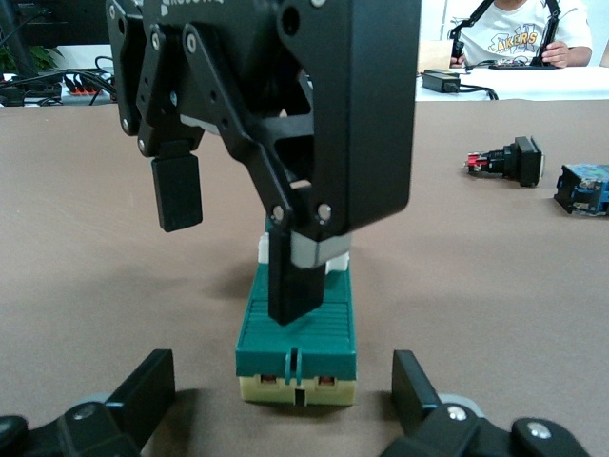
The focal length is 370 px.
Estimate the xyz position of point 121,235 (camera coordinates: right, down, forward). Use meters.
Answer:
(-0.132, 0.002, 0.260)

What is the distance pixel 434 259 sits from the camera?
0.230 m

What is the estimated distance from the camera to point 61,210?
0.296 metres

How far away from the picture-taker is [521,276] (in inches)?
8.38

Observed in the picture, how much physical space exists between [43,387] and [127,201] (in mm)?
190

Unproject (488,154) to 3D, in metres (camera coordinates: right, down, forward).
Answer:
(0.174, -0.075, 0.352)

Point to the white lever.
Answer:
(337, 262)

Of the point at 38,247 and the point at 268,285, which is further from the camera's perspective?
the point at 38,247

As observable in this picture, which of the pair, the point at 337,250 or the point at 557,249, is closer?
the point at 337,250

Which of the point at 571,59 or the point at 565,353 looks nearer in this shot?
the point at 565,353

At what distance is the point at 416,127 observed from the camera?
0.521m

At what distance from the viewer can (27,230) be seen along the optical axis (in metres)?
0.267

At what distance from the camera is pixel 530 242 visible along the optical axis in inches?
9.73

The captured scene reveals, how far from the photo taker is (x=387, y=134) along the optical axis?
100 millimetres

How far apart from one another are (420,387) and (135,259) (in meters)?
0.187

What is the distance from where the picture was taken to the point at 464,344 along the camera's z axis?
168 millimetres

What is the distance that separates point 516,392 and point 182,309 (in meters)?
0.157

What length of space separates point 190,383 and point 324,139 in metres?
0.115
